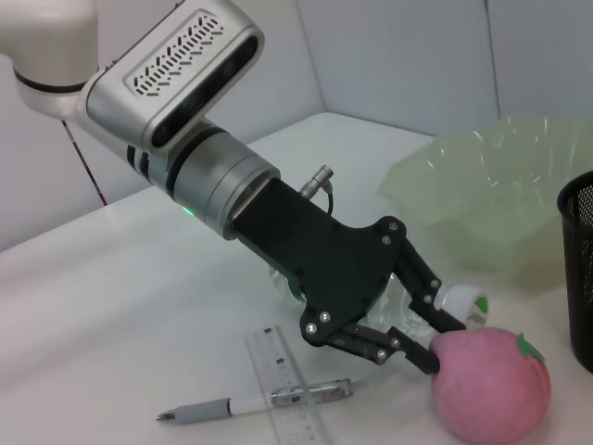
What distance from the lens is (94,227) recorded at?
773mm

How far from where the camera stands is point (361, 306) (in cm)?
30.3

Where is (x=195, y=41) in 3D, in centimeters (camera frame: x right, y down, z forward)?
(-5.1, -8.7, 26.8)

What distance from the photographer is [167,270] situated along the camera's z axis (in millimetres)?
606

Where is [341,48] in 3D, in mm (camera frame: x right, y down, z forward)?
(57, -259, 831)

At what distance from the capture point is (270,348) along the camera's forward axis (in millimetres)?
439

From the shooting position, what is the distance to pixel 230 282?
0.549 m

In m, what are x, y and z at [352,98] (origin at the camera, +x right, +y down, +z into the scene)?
(0.077, -0.194, 0.870)

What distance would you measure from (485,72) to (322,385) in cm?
38.8

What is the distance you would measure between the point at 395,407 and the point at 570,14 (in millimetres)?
358

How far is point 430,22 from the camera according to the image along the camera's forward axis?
63.4 cm

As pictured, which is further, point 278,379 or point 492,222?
point 492,222

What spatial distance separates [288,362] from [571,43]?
36.3 centimetres

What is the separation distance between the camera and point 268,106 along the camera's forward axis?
3.008 feet

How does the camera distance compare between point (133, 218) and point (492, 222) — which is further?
point (133, 218)

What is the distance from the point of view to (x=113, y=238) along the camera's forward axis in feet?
2.372

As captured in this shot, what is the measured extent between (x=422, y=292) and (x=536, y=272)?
14.5 centimetres

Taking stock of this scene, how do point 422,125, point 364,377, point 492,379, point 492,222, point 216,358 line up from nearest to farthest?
point 492,379 < point 364,377 < point 216,358 < point 492,222 < point 422,125

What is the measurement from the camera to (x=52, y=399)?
460mm

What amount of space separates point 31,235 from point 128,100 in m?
0.643

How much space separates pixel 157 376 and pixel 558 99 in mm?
434

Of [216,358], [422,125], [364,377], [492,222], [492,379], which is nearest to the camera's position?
[492,379]

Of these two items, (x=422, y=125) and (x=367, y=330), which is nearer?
(x=367, y=330)
